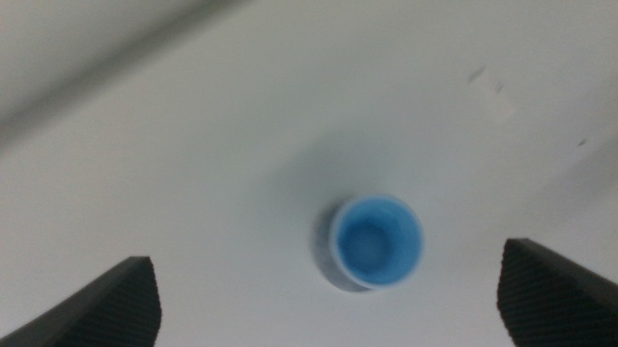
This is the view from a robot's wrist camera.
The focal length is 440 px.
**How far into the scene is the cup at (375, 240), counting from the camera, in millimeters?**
Around 400 millimeters.

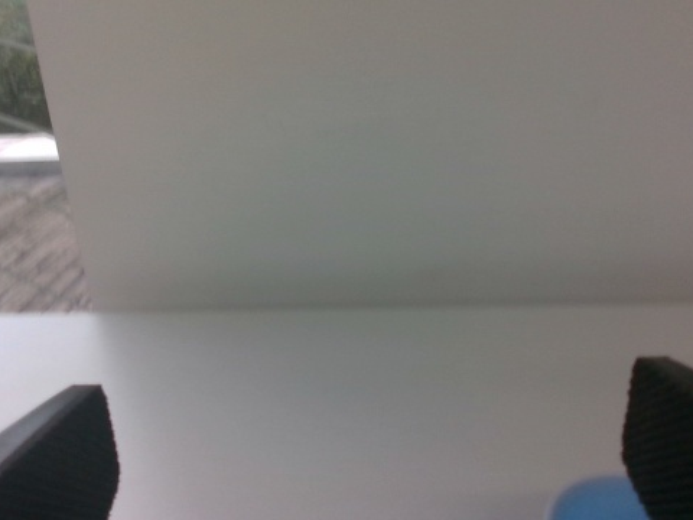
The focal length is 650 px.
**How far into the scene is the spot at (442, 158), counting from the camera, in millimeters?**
Around 618 millimeters.

